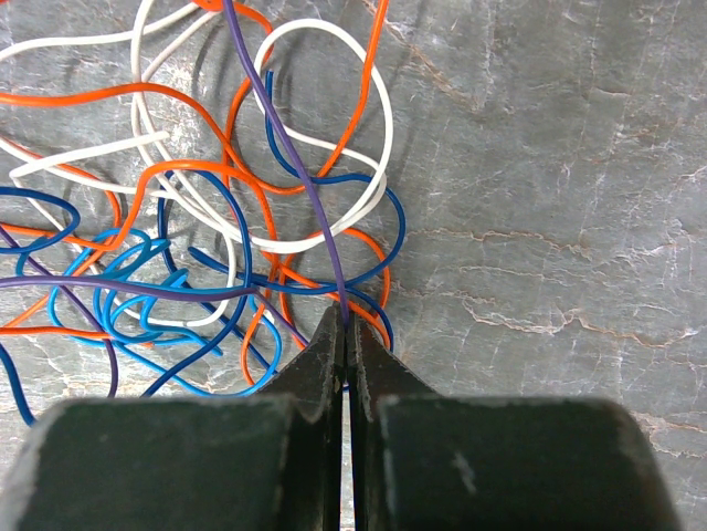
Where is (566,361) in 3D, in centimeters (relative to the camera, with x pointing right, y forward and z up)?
(8.1, 16.2, -3.6)

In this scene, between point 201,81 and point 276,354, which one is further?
point 276,354

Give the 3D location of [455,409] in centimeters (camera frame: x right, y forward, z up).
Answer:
(0.8, 3.4, -1.1)

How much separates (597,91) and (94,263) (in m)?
0.170

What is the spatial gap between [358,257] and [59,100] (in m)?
0.102

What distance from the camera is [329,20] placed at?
123 mm

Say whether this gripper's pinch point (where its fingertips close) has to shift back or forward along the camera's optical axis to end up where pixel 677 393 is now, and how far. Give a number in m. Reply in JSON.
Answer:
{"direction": "forward", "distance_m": 0.019}

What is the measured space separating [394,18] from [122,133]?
88 millimetres

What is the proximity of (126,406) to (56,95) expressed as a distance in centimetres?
13.1

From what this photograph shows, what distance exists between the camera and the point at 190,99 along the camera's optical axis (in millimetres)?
126

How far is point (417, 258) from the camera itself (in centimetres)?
14.7

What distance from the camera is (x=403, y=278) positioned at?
149 millimetres

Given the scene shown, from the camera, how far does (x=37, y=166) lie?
0.132m

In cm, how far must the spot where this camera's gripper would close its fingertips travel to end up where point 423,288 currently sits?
2.9

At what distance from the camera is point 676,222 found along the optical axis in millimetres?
146

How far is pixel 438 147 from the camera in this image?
0.135m

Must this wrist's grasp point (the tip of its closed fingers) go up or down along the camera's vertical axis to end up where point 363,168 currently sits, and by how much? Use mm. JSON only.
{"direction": "up", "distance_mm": 49}

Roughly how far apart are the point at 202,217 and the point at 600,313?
14.2 centimetres

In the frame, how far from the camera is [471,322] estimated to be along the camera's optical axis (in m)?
0.155

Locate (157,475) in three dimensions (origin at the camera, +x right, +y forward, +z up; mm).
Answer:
(-14, 31, -15)

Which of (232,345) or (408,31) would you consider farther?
(232,345)

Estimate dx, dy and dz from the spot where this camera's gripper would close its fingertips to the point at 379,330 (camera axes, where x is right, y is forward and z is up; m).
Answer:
(0.012, 0.004, -0.004)

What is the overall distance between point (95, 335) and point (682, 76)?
0.208 meters

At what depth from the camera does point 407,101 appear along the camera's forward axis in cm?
13.0

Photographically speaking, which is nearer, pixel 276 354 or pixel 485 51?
pixel 485 51
